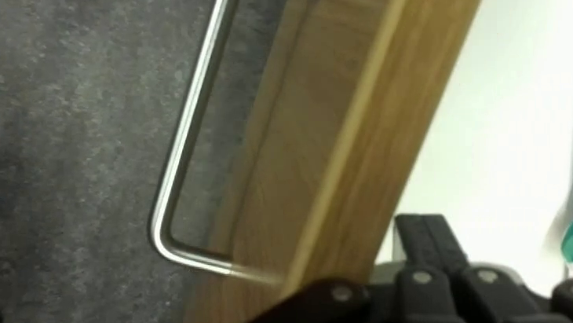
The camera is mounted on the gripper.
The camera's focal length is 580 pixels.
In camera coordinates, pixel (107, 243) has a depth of 40.6 inches.
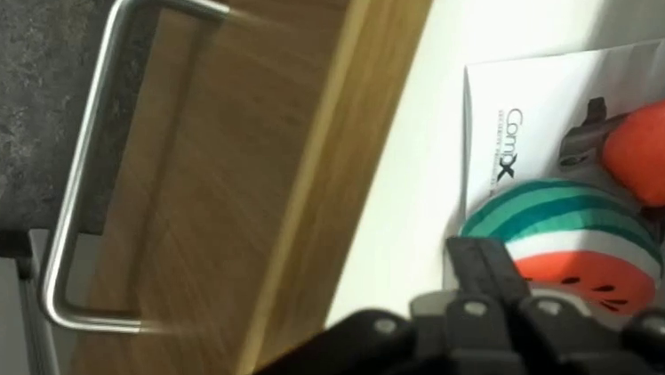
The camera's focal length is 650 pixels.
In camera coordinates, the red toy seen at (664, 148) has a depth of 12.4 inches.
